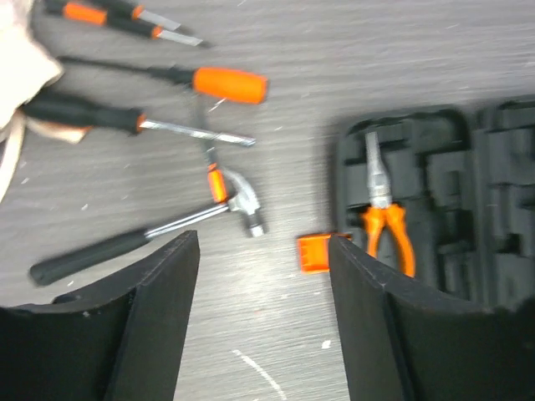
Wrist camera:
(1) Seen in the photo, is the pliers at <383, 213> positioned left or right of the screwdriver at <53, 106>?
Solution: right
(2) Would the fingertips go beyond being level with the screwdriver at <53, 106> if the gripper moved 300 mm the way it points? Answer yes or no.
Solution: yes
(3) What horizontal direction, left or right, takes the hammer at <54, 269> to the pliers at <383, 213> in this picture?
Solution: right
